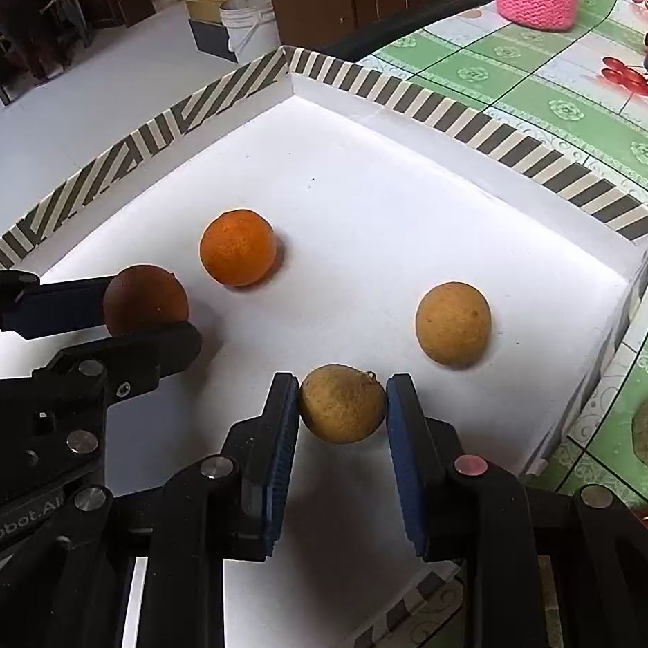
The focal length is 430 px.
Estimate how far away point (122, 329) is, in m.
0.137
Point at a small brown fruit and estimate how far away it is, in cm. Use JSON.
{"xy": [141, 298], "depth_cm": 13.9}
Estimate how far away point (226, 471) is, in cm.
7.5
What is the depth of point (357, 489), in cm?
12.1
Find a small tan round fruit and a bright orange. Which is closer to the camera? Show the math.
Small tan round fruit: pixel (341, 398), depth: about 11.2 cm
Bright orange: pixel (237, 242), depth: about 15.6 cm
Comparison: 11.2 < 15.6
Answer: small tan round fruit
